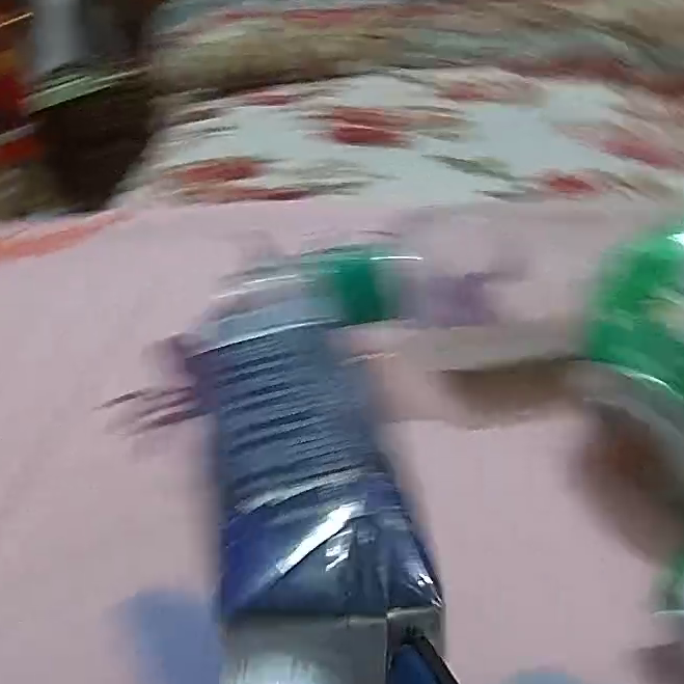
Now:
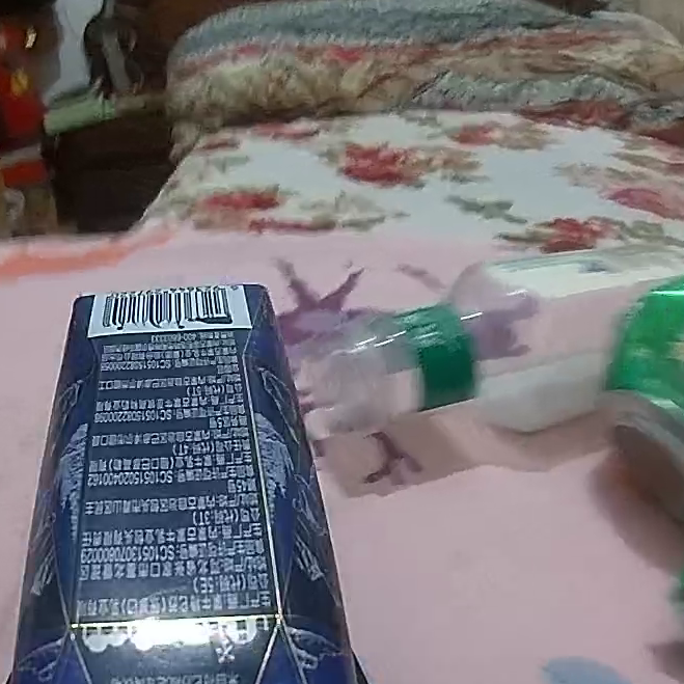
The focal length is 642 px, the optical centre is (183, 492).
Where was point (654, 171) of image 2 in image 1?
[650, 123]
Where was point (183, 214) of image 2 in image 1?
[162, 187]
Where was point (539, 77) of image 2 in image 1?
[530, 32]
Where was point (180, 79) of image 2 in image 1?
[163, 50]
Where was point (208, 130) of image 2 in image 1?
[192, 99]
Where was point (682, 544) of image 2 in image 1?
[671, 528]
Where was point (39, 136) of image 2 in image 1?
[24, 115]
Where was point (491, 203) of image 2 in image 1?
[482, 161]
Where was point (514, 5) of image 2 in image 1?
out of view
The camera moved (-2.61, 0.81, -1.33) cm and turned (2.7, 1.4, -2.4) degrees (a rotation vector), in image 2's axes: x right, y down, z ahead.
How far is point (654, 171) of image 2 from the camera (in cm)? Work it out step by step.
Match in image 1: (650, 123)
Lens distortion: too large to triangulate
Depth ≈ 74.3 cm
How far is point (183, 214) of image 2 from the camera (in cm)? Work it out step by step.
Match in image 1: (162, 187)
Lens distortion: too large to triangulate
Depth ≈ 72.9 cm
